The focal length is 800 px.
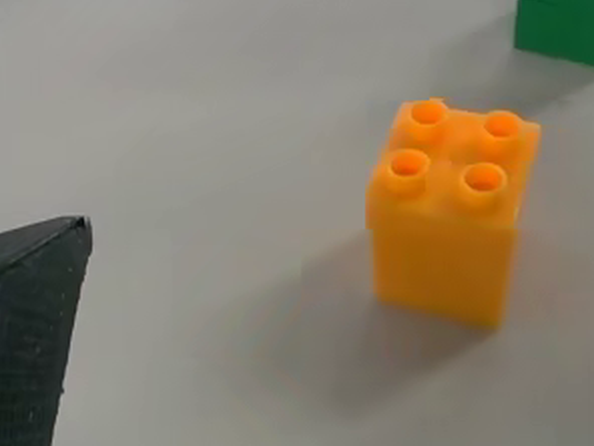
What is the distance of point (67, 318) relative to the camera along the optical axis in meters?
0.094

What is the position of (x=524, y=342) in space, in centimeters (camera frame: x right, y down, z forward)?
(5.3, 2.8, 18.6)

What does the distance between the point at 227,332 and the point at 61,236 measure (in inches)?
4.57

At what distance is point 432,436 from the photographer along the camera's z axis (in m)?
0.175

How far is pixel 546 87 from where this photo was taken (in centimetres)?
24.6

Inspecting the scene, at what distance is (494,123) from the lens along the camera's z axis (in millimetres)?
185

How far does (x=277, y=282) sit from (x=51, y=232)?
0.125m

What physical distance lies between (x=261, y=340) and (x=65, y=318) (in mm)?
111

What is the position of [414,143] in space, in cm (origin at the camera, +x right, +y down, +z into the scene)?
(2.8, -1.9, 18.5)

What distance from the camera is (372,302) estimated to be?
0.202 meters

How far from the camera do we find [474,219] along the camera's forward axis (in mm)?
169

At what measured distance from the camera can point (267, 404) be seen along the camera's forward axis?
188 millimetres

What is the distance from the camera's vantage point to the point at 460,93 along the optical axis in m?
0.251

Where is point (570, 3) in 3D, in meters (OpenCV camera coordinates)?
(0.084, -0.068, 0.240)

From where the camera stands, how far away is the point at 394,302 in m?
0.201
